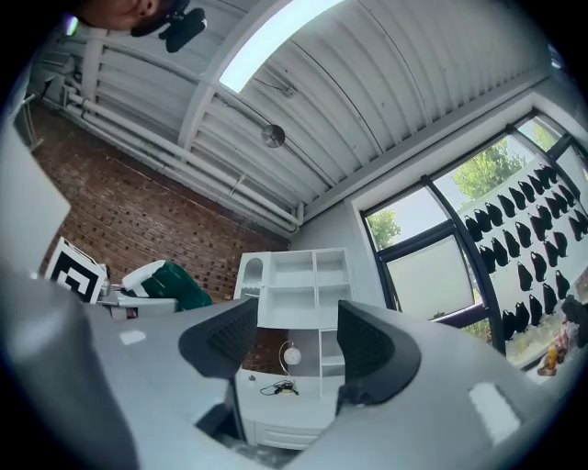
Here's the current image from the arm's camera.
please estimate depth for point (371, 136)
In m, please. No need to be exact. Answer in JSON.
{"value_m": 1.2}
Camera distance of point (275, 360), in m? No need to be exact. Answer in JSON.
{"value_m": 1.2}
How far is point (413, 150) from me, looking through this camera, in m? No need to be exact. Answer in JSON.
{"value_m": 1.1}
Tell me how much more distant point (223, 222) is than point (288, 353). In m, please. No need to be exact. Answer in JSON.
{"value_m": 0.8}
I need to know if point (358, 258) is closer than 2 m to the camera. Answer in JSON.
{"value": true}
